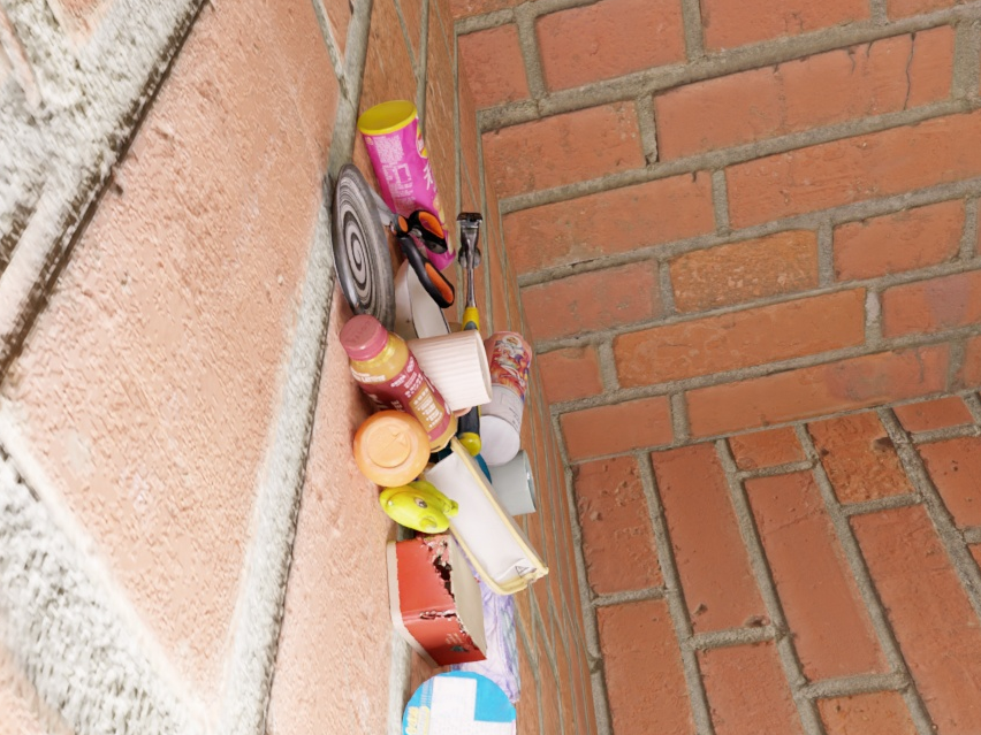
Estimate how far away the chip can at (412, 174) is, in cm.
129.1
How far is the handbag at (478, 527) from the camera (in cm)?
111.6
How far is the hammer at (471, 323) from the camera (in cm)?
124.1
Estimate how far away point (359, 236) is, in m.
1.024
